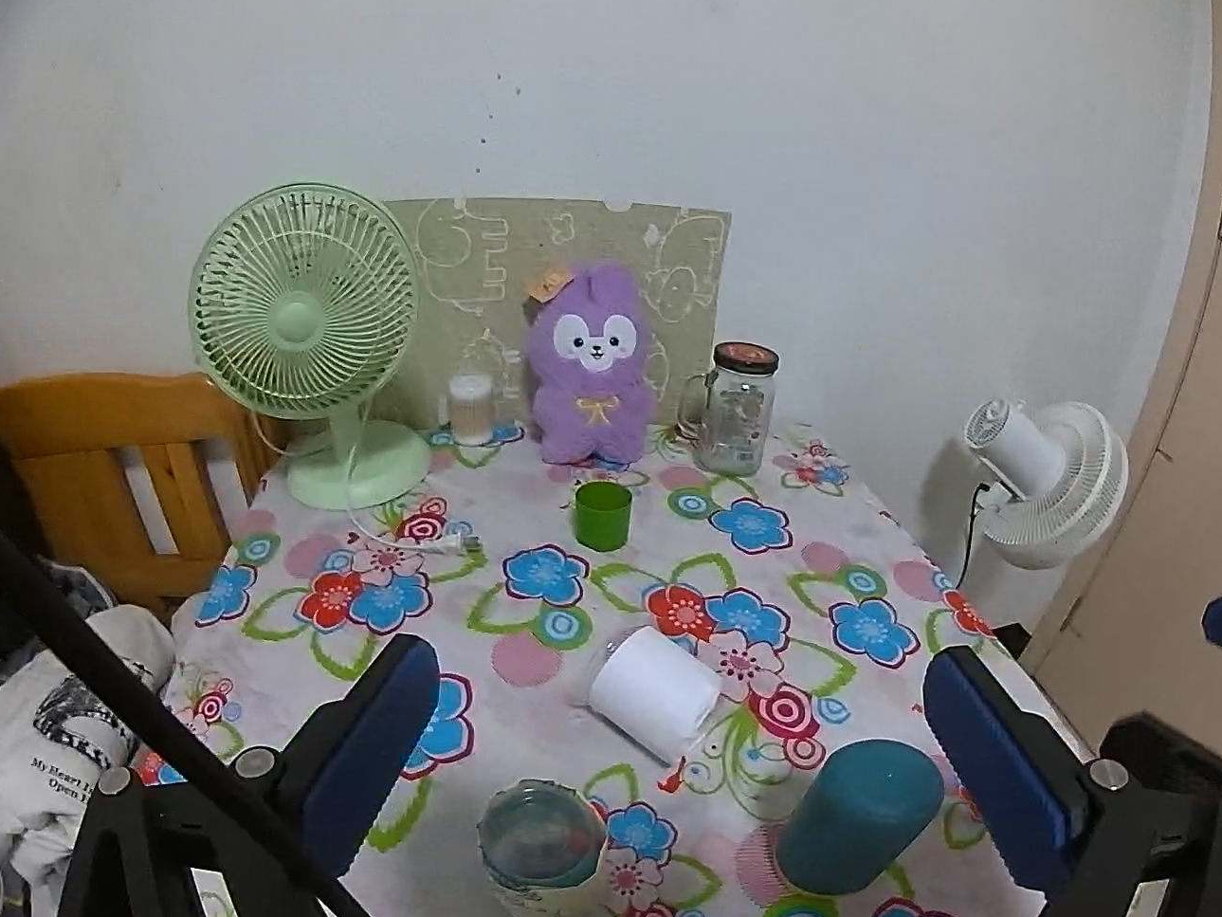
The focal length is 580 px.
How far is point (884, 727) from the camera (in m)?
0.383
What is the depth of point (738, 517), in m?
0.604
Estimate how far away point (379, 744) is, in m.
0.082
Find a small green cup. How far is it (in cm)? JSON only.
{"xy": [601, 507], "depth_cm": 55.3}
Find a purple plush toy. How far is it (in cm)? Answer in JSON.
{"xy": [590, 336], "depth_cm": 62.0}
